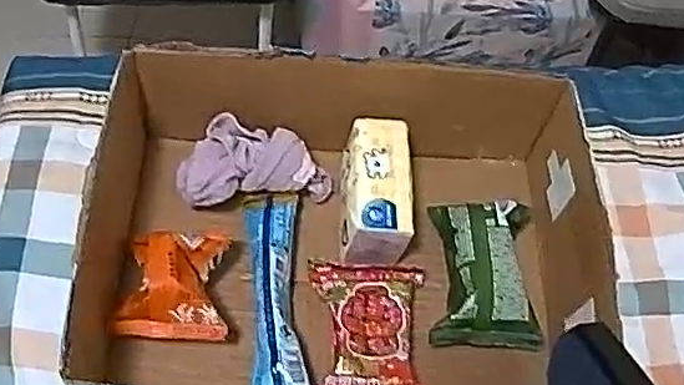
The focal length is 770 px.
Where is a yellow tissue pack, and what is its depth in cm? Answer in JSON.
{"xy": [381, 188], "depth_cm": 51.9}
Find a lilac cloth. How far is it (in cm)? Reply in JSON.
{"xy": [248, 160], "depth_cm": 55.1}
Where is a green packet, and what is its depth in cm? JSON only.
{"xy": [481, 278], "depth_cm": 49.1}
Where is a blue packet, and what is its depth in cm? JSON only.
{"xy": [279, 303], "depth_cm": 50.4}
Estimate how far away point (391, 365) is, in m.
0.47
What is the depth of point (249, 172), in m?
0.55
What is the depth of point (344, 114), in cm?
57.4
